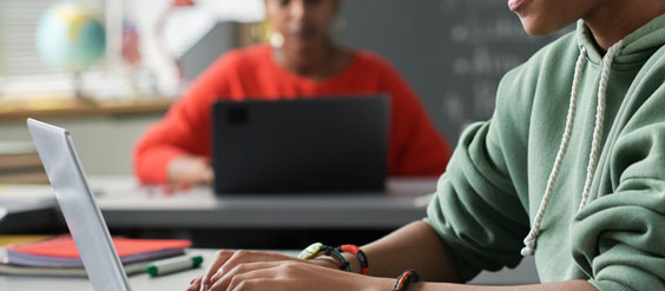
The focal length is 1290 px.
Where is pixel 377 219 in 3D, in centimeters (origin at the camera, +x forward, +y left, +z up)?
(234, -8, -13)

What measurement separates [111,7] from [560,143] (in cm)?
394

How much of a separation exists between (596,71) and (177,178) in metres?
1.71

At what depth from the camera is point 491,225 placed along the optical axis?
5.02 feet

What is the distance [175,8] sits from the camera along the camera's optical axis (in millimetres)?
4696

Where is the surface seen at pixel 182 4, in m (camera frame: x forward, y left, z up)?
(4.62, 0.54, 0.51)

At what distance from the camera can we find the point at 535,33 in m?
1.29

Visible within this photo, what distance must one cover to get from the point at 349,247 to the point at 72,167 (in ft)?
1.47

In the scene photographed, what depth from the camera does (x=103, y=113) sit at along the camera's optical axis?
14.3 feet

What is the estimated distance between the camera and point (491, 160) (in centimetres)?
152

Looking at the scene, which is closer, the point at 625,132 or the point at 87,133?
the point at 625,132

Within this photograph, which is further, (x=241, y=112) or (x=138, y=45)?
(x=138, y=45)

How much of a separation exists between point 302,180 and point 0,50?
7.35 ft

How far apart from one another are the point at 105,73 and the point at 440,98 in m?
1.68

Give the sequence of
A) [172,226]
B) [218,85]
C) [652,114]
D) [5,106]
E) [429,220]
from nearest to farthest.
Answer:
[652,114], [429,220], [172,226], [218,85], [5,106]

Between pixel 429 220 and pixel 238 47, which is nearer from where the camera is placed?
pixel 429 220

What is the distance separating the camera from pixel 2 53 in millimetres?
4520

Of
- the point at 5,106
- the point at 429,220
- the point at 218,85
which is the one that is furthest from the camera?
the point at 5,106

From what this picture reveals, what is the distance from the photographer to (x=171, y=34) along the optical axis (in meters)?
5.35

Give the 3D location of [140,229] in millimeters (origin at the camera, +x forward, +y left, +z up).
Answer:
(2620, 385, -168)

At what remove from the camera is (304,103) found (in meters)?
2.48

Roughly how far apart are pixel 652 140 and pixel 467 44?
2.69m

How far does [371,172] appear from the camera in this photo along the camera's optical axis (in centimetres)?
259
